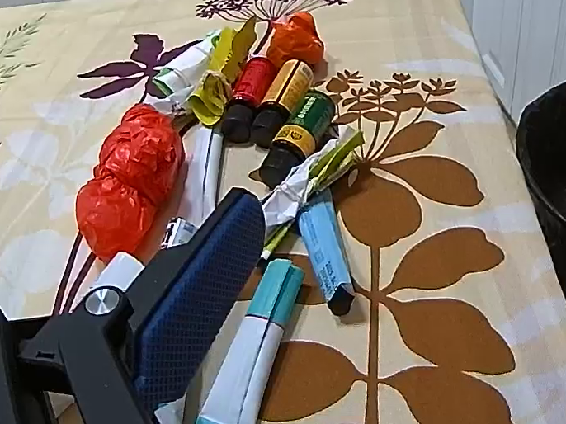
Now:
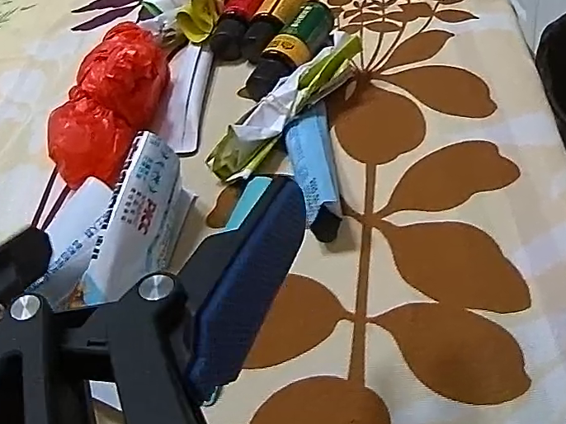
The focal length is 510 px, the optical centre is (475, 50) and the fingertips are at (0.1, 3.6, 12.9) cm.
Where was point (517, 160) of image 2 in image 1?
[502, 245]
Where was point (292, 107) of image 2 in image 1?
[303, 195]
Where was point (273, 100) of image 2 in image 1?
[286, 188]
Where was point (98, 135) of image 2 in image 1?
[126, 214]
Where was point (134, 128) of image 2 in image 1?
[155, 206]
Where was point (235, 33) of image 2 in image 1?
[244, 119]
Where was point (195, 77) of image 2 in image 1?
[209, 159]
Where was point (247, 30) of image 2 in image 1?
[256, 116]
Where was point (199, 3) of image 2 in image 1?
[209, 87]
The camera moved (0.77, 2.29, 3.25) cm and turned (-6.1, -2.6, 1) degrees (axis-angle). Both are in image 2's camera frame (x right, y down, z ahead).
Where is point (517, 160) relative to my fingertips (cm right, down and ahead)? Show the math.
Match in image 1: (502, 245)
Lens distortion: too large to triangulate
Depth ~ 20.9 cm
Right of the camera = (x - centre x) * depth / focal length = (517 - 475) * 20.9 / 510 = 1.7 cm
Down from the camera = (y - centre y) * depth / focal length = (160 - 50) * 20.9 / 510 = 4.5 cm
Offset = (right, down, depth) - fingertips = (1.7, 4.5, 20.9) - (0.1, 3.6, 12.9) = (1.6, 0.9, 8.0) cm
Between the fingers? no
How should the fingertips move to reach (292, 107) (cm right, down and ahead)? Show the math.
Match in image 1: (303, 195)
Lens distortion: too large to triangulate
Depth ~ 21.5 cm
Right of the camera ~ -8.1 cm
Down from the camera ~ 2.6 cm
Offset = (right, down, depth) - fingertips = (-8.1, 2.6, 21.5) - (0.1, 3.6, 12.9) = (-8.2, -1.0, 8.6) cm
Between the fingers? no
